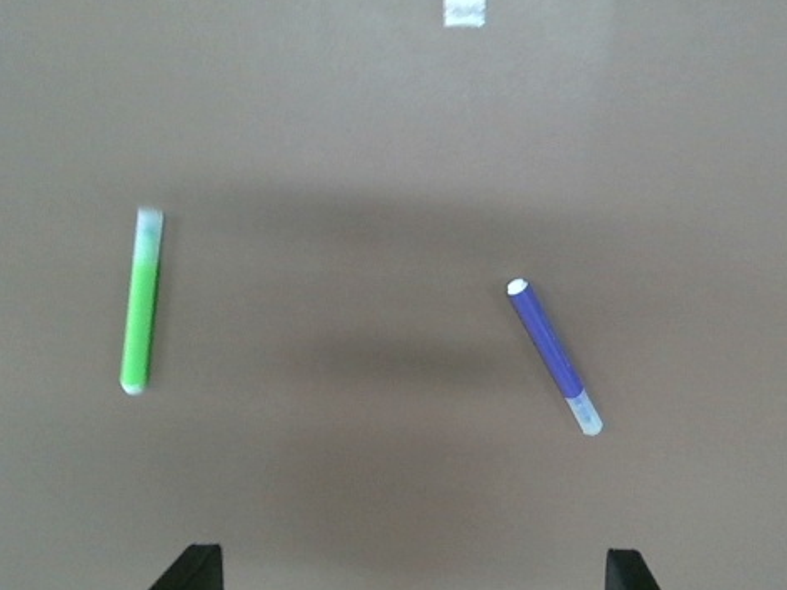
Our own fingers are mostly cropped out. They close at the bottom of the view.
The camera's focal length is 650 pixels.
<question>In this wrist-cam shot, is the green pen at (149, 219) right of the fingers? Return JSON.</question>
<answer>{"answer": false}</answer>
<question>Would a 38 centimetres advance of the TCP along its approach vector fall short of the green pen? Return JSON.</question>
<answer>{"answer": false}</answer>
